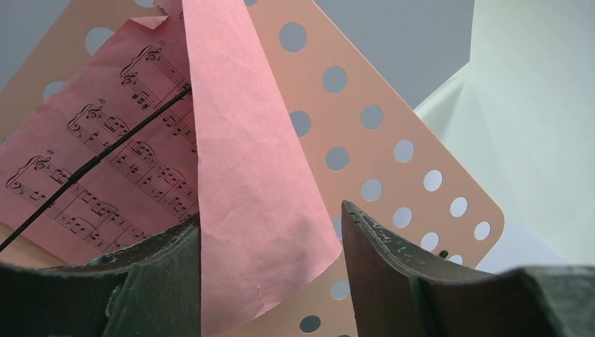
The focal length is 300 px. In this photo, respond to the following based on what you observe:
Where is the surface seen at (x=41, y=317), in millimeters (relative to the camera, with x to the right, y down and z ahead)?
(-37, 21, 44)

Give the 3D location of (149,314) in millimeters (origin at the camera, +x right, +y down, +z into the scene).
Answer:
(-34, 33, 69)

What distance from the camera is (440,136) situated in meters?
1.012

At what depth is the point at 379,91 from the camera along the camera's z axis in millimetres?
239

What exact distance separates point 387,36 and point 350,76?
1.891 ft

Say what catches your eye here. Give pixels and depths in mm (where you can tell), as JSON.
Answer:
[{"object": "salmon-red paper sheet-music page", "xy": [252, 175], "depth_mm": 128}, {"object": "music tripod", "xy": [393, 140], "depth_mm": 252}, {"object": "thin black wire clip", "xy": [104, 154]}]

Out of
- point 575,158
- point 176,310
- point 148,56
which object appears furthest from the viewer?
point 575,158

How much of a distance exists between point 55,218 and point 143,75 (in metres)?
0.113

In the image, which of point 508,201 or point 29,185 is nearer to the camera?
point 29,185

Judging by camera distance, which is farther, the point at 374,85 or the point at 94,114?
the point at 374,85

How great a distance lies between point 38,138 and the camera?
0.189m

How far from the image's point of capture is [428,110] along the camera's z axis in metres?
1.047

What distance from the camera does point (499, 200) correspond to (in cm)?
88.4

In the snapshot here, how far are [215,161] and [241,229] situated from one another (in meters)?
0.029

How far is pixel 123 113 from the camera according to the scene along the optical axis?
0.196m

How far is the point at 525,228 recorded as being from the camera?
32.81 inches

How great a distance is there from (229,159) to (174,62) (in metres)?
0.114

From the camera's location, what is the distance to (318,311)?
10.80 inches
